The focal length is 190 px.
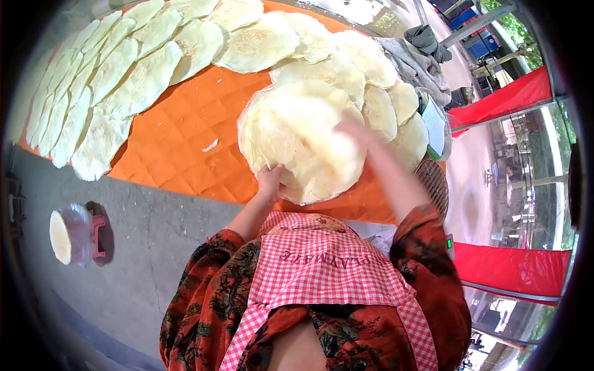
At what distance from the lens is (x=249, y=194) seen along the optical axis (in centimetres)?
55.5

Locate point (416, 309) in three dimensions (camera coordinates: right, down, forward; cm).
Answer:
(14.7, 14.7, 15.7)

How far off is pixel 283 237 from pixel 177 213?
44.98 inches

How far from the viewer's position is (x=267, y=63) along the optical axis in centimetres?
57.7

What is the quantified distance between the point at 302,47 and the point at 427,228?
0.774 meters

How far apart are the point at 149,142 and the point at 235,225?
1.326ft

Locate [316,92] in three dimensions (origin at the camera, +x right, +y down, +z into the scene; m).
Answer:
(0.073, -0.315, 0.575)

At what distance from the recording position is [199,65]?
513 mm

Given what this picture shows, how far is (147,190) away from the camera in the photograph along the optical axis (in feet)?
3.547

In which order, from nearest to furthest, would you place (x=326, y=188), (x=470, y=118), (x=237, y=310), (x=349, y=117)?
(x=237, y=310) < (x=349, y=117) < (x=326, y=188) < (x=470, y=118)

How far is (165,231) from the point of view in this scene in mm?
1110

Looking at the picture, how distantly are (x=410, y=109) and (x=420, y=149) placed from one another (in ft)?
0.666

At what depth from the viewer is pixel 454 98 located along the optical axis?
155.3 centimetres

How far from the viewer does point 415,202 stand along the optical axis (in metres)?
0.356

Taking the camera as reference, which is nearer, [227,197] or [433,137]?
[227,197]

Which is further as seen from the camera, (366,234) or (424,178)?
(366,234)

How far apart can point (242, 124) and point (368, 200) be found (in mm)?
517

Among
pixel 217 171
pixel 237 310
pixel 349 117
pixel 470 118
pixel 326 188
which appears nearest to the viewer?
pixel 237 310

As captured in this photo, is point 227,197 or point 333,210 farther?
point 333,210

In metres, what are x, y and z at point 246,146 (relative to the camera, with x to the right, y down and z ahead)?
(-0.136, -0.116, 0.527)

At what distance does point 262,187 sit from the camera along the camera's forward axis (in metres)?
0.476

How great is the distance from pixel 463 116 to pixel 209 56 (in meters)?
2.226

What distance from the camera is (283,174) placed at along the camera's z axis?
21.43 inches
